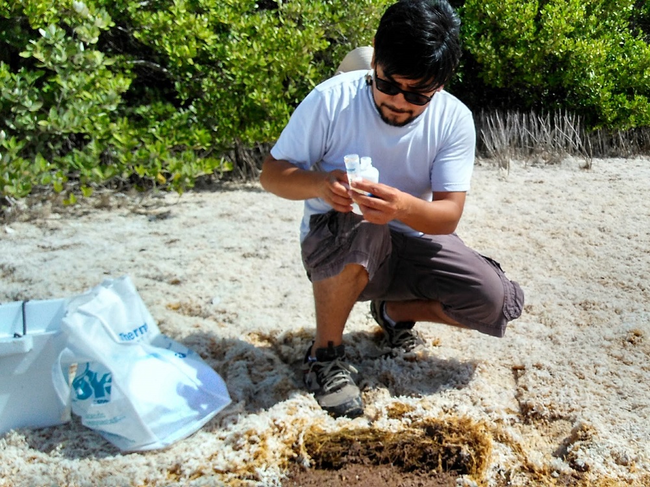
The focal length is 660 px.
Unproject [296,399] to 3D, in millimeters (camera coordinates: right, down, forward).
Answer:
(-91, 497, 2104)

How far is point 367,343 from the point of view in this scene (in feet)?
8.30

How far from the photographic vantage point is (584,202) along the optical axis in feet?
12.2

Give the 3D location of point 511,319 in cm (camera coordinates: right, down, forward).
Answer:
(62, 25, 220)

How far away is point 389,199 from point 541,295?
1230 mm

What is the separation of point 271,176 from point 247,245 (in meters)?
1.32

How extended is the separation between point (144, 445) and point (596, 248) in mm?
2299

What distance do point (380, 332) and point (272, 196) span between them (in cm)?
178

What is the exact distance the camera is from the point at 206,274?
3053 mm

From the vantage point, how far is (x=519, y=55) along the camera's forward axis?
496 centimetres

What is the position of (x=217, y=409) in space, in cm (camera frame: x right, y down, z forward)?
(-33, 50, 200)

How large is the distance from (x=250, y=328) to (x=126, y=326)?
695 mm

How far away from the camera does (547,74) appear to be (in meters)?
5.18

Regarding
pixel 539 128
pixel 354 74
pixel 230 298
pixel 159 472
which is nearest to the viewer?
pixel 159 472

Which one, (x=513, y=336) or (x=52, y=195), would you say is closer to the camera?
(x=513, y=336)

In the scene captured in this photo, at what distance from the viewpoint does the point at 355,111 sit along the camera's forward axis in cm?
208

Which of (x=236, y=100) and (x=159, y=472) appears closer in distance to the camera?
(x=159, y=472)

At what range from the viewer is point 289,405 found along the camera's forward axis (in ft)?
6.78

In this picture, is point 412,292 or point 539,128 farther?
point 539,128

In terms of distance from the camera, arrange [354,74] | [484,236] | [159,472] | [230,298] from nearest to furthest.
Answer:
[159,472] < [354,74] < [230,298] < [484,236]

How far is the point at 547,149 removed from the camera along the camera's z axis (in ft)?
15.3

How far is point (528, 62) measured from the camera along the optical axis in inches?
197

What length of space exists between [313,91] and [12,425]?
137 cm
